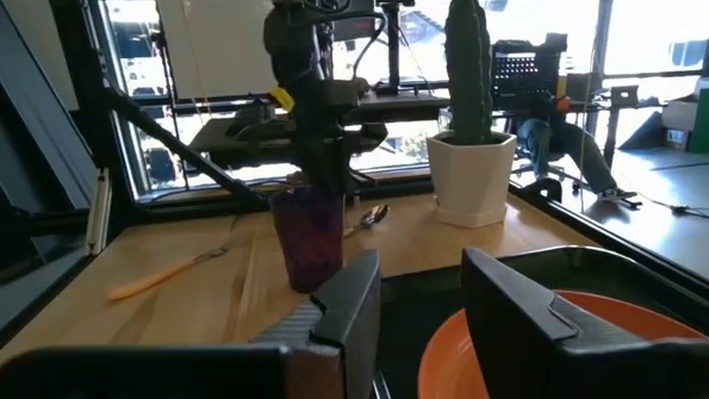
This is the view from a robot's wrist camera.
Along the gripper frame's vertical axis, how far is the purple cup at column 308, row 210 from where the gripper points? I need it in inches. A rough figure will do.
5 down
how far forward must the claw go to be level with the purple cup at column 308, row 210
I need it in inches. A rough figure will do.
13
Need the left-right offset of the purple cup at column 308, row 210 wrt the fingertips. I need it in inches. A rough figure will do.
4 left
